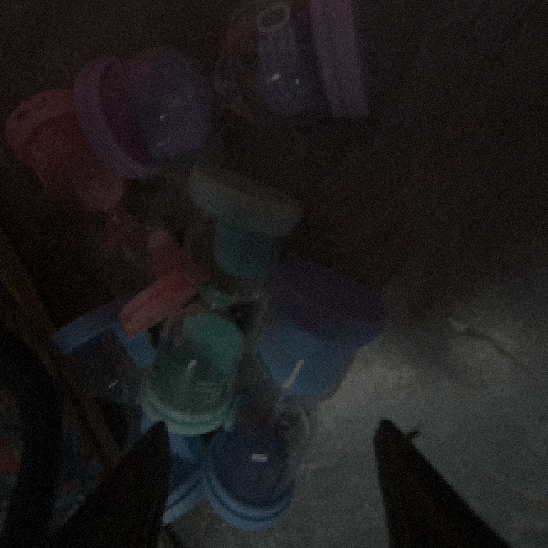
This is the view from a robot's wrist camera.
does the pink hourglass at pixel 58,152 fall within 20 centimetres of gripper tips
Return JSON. {"answer": true}
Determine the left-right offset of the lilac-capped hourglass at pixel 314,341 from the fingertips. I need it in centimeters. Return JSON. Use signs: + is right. {"right_cm": 1.4}
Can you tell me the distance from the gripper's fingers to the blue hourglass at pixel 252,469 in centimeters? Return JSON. {"answer_cm": 4.4}
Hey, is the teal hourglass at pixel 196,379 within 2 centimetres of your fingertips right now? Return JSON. {"answer": false}
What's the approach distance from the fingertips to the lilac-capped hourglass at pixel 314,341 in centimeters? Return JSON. {"answer_cm": 1.6}
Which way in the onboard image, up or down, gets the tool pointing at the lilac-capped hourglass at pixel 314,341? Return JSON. {"answer": "up"}
